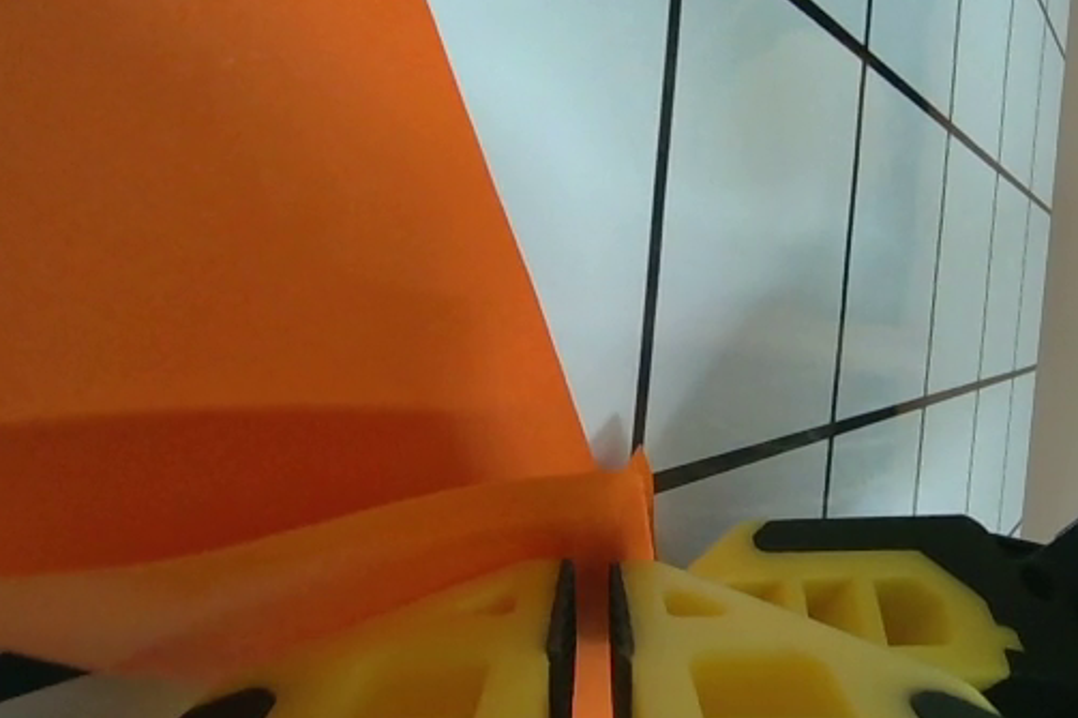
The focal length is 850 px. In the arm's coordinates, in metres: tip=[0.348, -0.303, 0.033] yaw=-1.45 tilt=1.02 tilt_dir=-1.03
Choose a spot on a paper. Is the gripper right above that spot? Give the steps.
Paper: at (178, 200)
Going straight down, the gripper lands at: (593, 598)
Gap right in the image: about -0.033 m
Gap up in the image: about 0.043 m
Image right, in the arm's axes = (cos(yaw), sin(yaw)) = (cos(-1.45), sin(-1.45)) = (0.121, -0.993)
Image up, in the arm's axes = (-sin(yaw), cos(yaw)) = (0.993, 0.121)
Move = gap right * image right + gap up * image up = -0.033 * (0.121, -0.993) + 0.043 * (0.993, 0.121) = (0.039, 0.038) m
New position = tip + move = (0.348, -0.303) + (0.039, 0.038) = (0.387, -0.265) m
Distance to move = sqrt(0.039^2 + 0.038^2) = 0.054 m
Lined up (within 0.02 m)? 0.054 >= 0.02, so no
